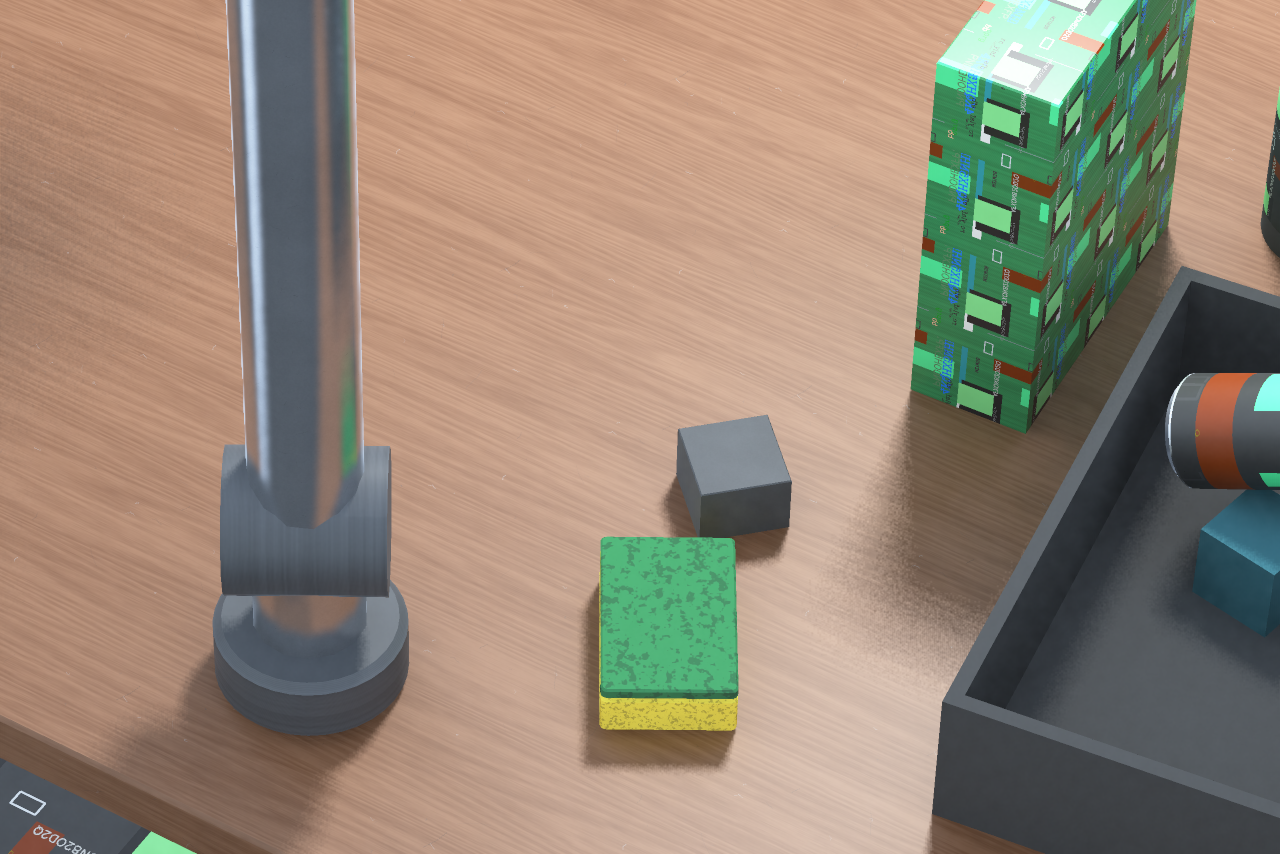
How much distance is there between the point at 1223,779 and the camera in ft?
7.779

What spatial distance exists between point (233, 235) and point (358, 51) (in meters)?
0.147

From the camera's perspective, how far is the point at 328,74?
7.008 feet

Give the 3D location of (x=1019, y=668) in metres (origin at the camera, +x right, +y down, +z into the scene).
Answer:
(0.171, 0.109, 2.399)

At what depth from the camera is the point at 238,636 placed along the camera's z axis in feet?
7.794

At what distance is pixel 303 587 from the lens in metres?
2.325

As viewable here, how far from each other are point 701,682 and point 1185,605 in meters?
0.236

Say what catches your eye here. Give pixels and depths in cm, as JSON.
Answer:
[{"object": "sponge", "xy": [668, 633], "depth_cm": 239.1}, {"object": "box", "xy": [1042, 190], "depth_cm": 241.2}]

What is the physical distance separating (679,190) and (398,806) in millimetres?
419

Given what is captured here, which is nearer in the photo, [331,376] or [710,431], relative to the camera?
[331,376]

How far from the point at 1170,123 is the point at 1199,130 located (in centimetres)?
11.9

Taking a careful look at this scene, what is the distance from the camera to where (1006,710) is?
2.301 meters

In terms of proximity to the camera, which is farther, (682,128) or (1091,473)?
(682,128)

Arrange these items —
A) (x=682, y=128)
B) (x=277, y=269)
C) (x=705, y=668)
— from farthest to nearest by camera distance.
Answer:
(x=682, y=128), (x=705, y=668), (x=277, y=269)

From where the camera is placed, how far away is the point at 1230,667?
7.932ft

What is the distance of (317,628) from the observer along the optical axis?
7.724 feet

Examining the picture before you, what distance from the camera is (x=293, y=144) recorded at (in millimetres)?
2155

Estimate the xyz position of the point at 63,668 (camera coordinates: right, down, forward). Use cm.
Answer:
(-26.0, 10.9, 240.7)
